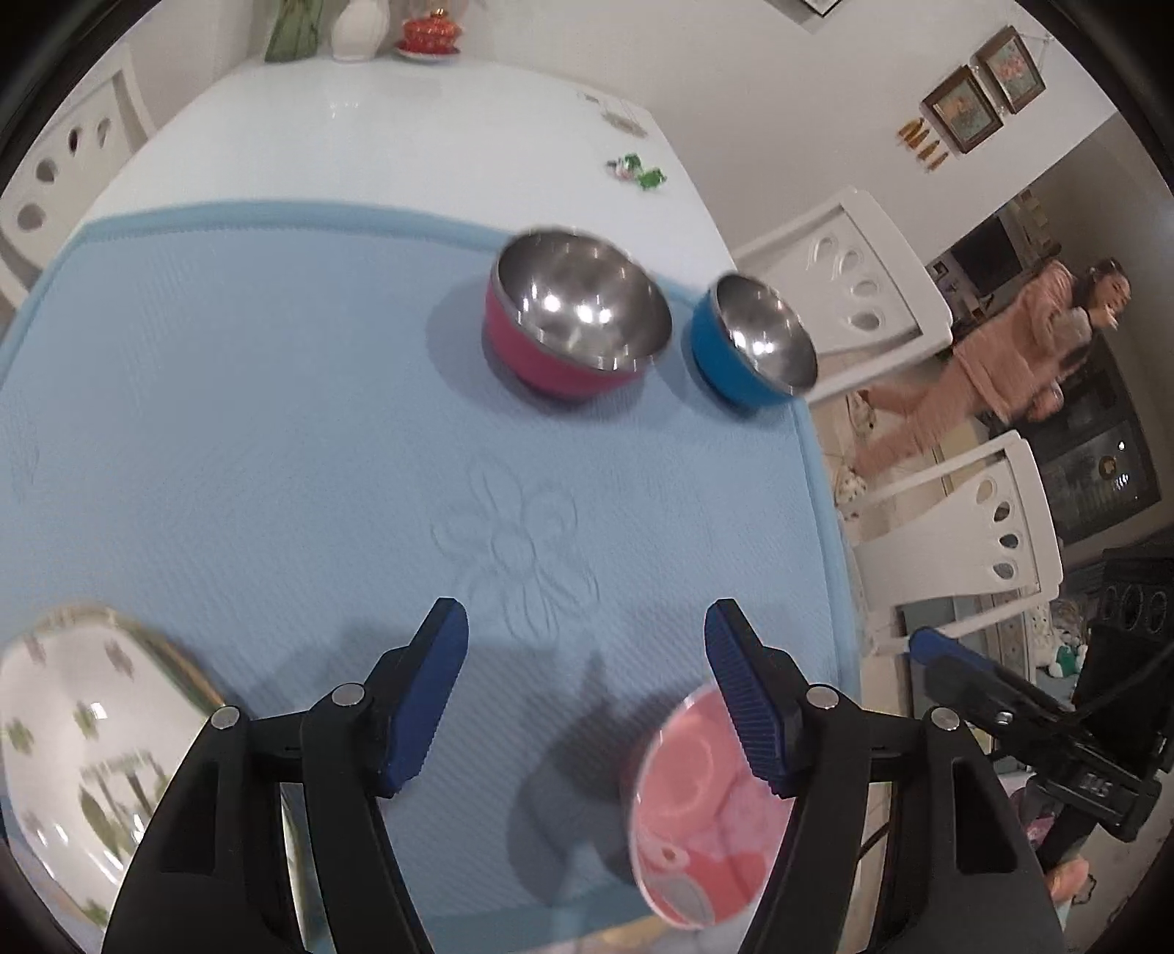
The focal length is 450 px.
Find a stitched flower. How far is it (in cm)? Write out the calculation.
Pixel: (511, 544)
Endpoints: (456, 511), (597, 603)
Size in the image = √((597 − 456)² + (603 − 511)²) = 168 px
Actual size ≈ 9.2 cm
Depth = focal length × actual size / size in the image = 450 × 9.2 / 168 = 24.6 cm
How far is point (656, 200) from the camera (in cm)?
46.8
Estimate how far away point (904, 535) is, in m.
0.758
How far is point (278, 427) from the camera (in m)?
0.200
